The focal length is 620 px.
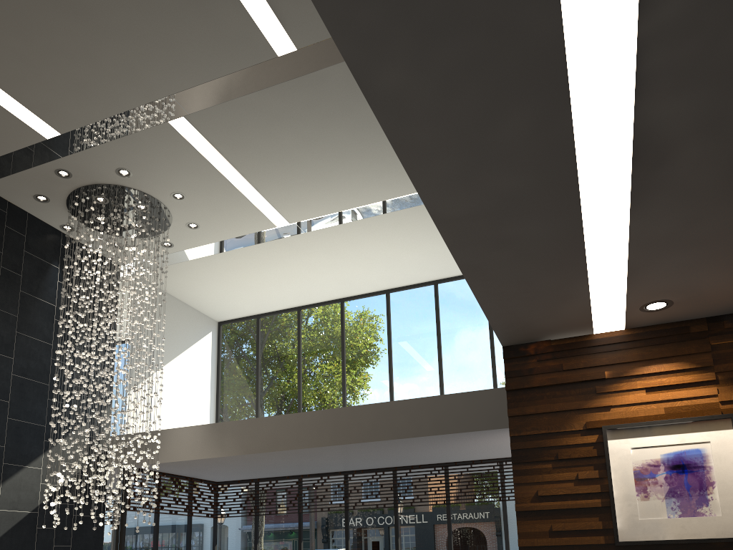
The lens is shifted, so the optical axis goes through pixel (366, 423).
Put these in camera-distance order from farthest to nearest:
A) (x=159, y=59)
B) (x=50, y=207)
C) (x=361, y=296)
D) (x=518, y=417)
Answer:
1. (x=361, y=296)
2. (x=50, y=207)
3. (x=159, y=59)
4. (x=518, y=417)

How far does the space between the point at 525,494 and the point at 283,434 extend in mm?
4736

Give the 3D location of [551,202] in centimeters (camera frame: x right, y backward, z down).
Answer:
(78, -261, -94)

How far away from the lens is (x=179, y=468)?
31.2 ft

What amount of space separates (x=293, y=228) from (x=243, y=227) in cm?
69

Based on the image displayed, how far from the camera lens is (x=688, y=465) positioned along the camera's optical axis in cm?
381

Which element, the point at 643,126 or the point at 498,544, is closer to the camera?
the point at 643,126

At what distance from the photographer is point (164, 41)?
219 inches

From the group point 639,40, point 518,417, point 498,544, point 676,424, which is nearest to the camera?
point 639,40

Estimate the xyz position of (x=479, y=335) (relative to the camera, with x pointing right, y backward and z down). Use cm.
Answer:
(183, -1003, -143)

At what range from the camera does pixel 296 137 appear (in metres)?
6.85

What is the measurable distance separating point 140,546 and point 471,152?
28.2 ft

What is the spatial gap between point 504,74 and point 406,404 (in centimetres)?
592

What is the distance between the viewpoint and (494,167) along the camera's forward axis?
237 centimetres

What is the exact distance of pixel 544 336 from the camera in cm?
423

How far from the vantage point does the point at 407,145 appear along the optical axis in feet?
7.31

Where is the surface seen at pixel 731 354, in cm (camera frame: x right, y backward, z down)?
(229, -386, -43)

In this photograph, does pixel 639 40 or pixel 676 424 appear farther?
pixel 676 424

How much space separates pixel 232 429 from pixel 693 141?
23.6 feet

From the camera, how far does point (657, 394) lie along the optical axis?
156 inches

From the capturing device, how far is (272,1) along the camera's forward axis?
5.18 metres

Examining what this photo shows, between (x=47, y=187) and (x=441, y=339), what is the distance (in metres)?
6.01
